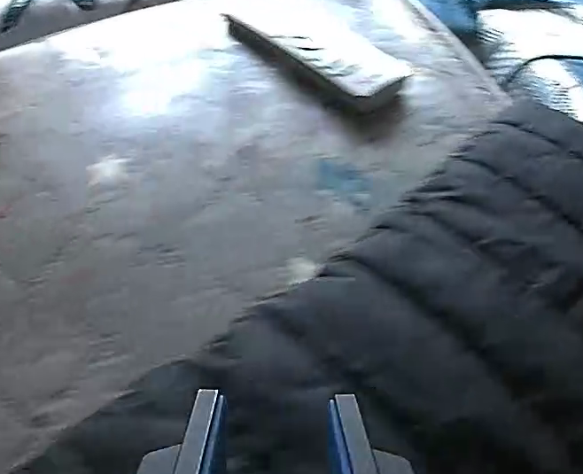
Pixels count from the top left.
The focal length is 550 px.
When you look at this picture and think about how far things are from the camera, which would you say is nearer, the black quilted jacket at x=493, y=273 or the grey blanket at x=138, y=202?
black quilted jacket

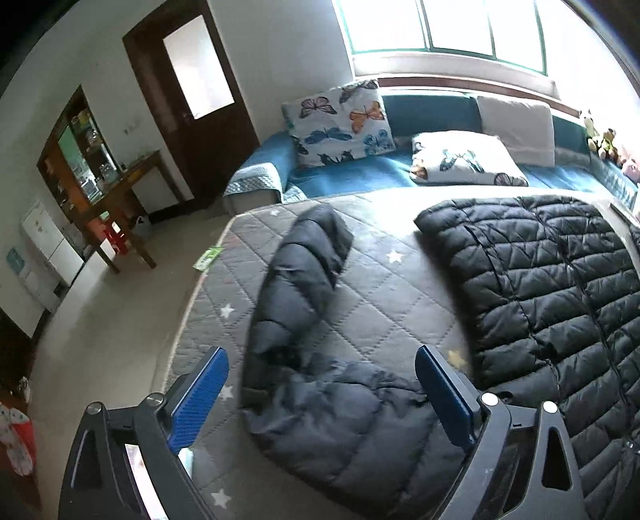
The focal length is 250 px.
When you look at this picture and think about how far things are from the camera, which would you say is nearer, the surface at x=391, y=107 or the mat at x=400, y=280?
mat at x=400, y=280

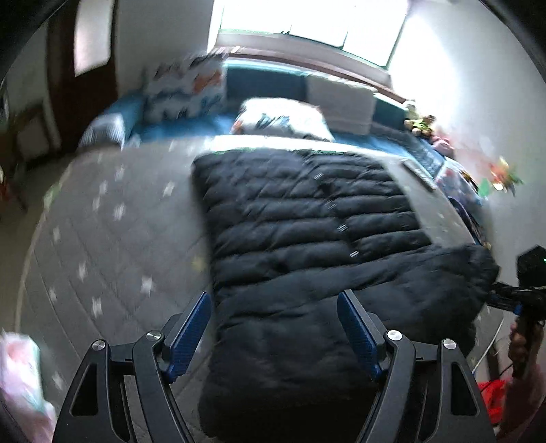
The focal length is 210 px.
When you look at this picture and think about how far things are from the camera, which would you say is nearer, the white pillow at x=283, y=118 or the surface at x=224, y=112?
white pillow at x=283, y=118

